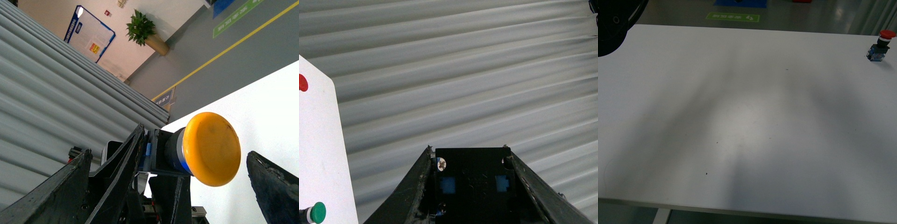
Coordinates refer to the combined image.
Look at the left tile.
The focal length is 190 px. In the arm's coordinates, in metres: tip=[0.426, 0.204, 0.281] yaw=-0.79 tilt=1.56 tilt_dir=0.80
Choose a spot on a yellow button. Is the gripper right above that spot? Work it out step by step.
Yellow button: at (213, 149)
Going straight down, the gripper lands at: (175, 162)
Gap right in the picture ≈ 0.021 m
Gap up in the picture ≈ -0.006 m, ignoring height (the point only appears above the landing spot because of the viewpoint)
Picture right, in the arm's axes = (cos(yaw), sin(yaw)) = (cos(-0.79), sin(-0.79)) = (0.704, -0.710)
Picture up, in the arm's axes = (-sin(yaw), cos(yaw)) = (0.710, 0.704)
Move = gap right · picture right + gap up · picture up = 0.021 · (0.704, -0.710) + (-0.006) · (0.710, 0.704) = (0.011, -0.019) m
New position = tip + move = (0.426, 0.204) + (0.011, -0.019) = (0.437, 0.185) m
Distance to move = √(0.011² + (-0.019)²) = 0.022 m
Lined up (within 0.02 m)? 0.022 ≥ 0.02, so no
